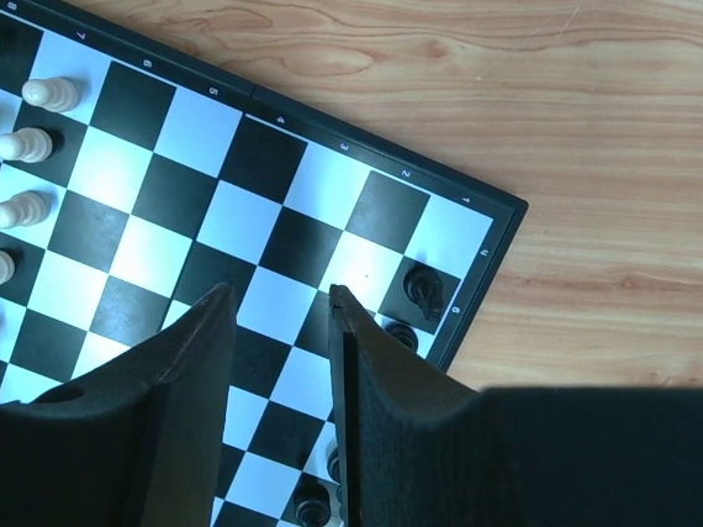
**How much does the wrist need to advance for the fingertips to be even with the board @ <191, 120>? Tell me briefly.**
0.113 meters in the pointing direction.

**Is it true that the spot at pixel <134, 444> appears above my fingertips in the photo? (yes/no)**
No.

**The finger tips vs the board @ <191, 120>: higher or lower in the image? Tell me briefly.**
The finger tips are lower in the image.

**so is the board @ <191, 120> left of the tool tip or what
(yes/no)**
yes

